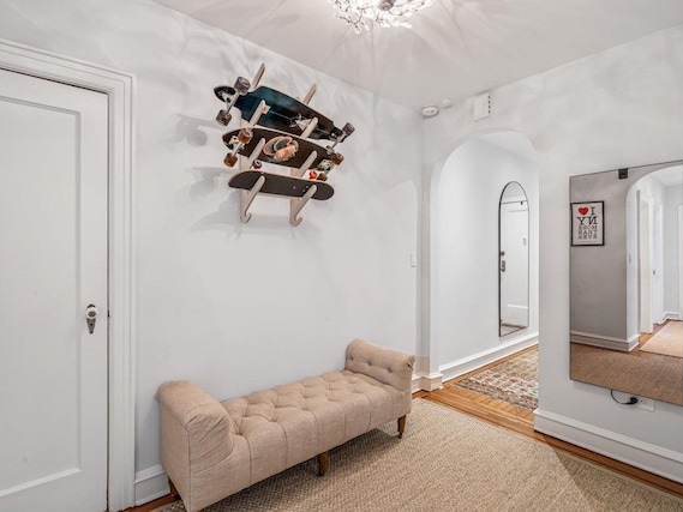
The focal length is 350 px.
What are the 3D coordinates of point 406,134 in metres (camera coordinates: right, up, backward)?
(0.59, 1.12, -3.31)

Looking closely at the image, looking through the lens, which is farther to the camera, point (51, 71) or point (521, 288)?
point (521, 288)

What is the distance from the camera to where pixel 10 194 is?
1.50 m

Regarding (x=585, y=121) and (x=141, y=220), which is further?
(x=585, y=121)

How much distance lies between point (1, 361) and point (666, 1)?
3693 millimetres

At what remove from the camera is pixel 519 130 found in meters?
2.84

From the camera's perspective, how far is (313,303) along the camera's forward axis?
2.59m

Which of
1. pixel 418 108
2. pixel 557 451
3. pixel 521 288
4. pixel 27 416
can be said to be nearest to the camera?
pixel 27 416

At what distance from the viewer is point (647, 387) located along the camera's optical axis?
7.38 feet

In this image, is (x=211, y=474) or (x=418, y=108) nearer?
(x=211, y=474)

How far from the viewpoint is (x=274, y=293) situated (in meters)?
2.36

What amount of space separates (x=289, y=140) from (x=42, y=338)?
1.57m

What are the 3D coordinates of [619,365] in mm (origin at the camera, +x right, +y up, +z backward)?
(1789, -704, -2375)

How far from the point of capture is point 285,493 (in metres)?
1.92

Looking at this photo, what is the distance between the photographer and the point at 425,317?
11.2 ft

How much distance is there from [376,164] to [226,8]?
61.7 inches

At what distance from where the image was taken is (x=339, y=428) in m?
2.05

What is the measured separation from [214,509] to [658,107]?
3380 millimetres

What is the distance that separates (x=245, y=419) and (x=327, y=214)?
1492 millimetres

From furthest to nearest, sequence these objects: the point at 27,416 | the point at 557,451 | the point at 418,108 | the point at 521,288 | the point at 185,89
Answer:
1. the point at 521,288
2. the point at 418,108
3. the point at 557,451
4. the point at 185,89
5. the point at 27,416

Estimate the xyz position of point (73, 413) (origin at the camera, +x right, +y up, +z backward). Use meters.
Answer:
(-1.29, -0.76, -1.65)

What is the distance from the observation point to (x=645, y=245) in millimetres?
2317

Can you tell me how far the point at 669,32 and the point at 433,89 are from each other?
1397mm
